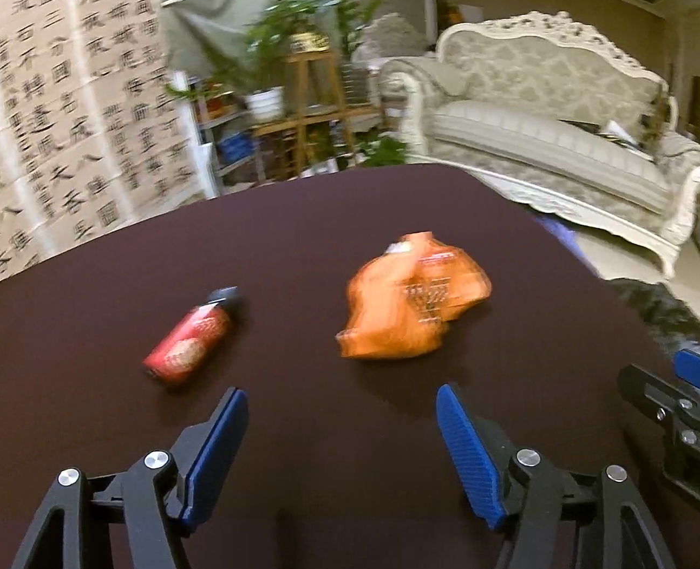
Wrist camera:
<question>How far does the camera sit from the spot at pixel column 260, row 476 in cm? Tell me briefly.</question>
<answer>12.4 centimetres from the camera.</answer>
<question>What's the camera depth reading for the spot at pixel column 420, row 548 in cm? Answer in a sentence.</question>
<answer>The depth is 9.7 centimetres.</answer>
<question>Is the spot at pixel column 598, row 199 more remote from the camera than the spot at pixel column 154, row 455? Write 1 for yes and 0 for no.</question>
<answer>1</answer>
